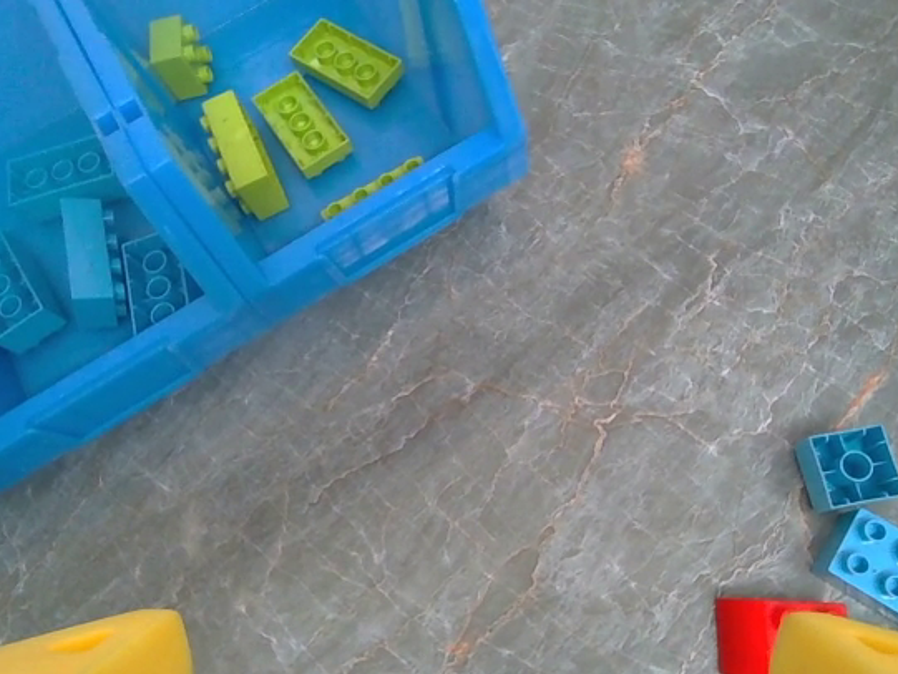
(1) In a frame centered on the blue brick at [7, 291] with image x pointing right, is the x coordinate of the lime brick at [302, 123] negative or positive?
A) negative
B) positive
Solution: B
(2) If a scanner swept across the photo starting from its right edge, which would it reach first, the lime brick at [302, 123] or the blue brick at [7, 291]?
A) the blue brick
B) the lime brick
Solution: B
